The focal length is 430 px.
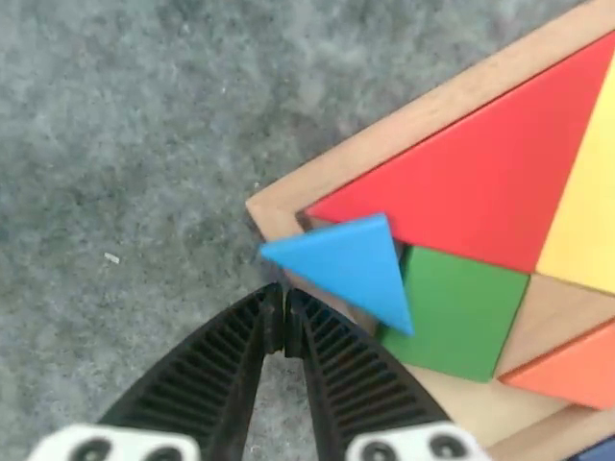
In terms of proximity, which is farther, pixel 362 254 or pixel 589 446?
pixel 589 446

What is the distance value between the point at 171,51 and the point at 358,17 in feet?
0.172

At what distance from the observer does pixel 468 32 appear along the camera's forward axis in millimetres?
121

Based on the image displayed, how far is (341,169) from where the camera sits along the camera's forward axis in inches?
4.67

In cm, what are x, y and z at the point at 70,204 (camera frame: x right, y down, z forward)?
(-7.1, -0.8, 12.6)

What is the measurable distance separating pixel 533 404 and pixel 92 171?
0.506ft

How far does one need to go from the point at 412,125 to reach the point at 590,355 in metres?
0.089

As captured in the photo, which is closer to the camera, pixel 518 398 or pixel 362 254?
pixel 362 254

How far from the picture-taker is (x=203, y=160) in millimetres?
125

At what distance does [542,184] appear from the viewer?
0.397 feet

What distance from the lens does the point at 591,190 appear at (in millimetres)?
122

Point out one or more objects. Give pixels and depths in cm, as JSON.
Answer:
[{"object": "yellow triangle", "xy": [591, 221], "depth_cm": 12.4}, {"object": "green square", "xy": [456, 311], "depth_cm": 12.6}, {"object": "small blue triangle", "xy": [351, 269], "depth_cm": 11.7}, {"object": "red triangle", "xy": [480, 182], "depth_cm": 12.0}]

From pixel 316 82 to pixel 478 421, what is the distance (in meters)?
0.118

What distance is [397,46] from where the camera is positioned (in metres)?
0.121

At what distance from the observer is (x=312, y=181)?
0.390 feet

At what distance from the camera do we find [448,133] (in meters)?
0.118

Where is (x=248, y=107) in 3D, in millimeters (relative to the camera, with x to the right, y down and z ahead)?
(-20, -35, 123)
